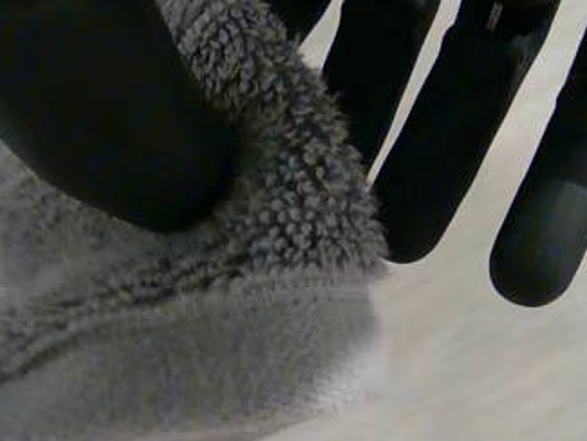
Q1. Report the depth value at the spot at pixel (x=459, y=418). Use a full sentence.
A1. From the viewpoint of this photo, the spot at pixel (x=459, y=418) is 0.470 metres away.

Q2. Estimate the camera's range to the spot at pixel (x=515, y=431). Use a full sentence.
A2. The distance from the camera to the spot at pixel (x=515, y=431) comes out to 0.466 metres.

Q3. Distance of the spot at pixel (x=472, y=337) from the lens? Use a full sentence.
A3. By my estimate, the spot at pixel (x=472, y=337) is 0.475 metres from the camera.

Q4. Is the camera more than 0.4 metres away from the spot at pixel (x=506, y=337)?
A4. yes

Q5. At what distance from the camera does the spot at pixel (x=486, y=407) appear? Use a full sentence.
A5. The distance between the lens and the spot at pixel (x=486, y=407) is 0.469 metres.

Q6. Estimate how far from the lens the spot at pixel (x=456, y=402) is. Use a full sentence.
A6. The depth of the spot at pixel (x=456, y=402) is 0.472 metres.

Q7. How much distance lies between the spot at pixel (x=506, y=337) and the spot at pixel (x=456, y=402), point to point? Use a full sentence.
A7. The spot at pixel (x=506, y=337) and the spot at pixel (x=456, y=402) sit about 0.056 metres from each other.

